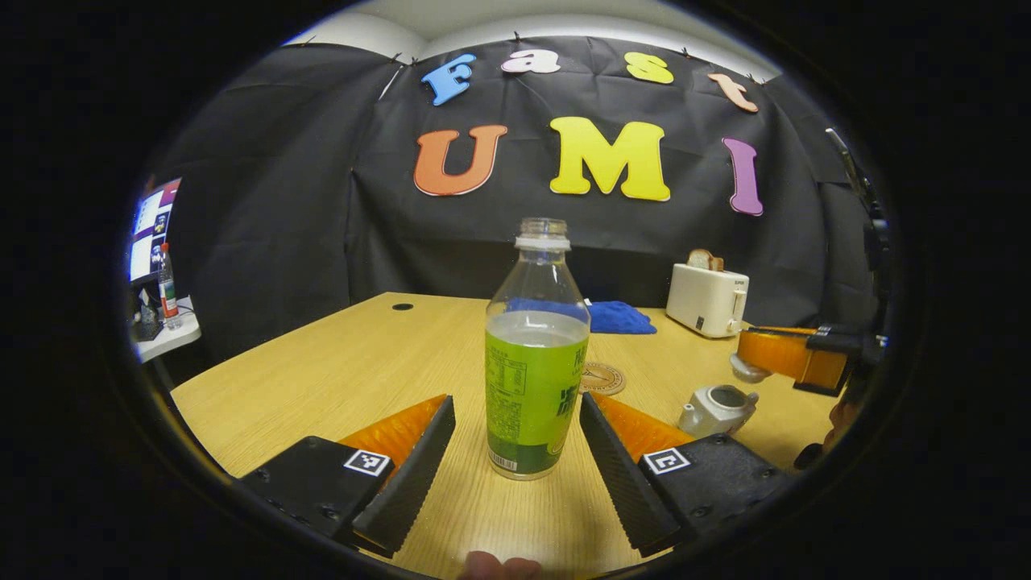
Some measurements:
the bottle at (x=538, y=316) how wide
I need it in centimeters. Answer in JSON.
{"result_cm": 4.7}
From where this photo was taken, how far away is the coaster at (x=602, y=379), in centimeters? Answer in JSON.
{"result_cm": 28.6}
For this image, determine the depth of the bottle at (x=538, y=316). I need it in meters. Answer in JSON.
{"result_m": 0.111}
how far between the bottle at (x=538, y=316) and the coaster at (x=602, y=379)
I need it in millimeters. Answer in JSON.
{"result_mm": 225}
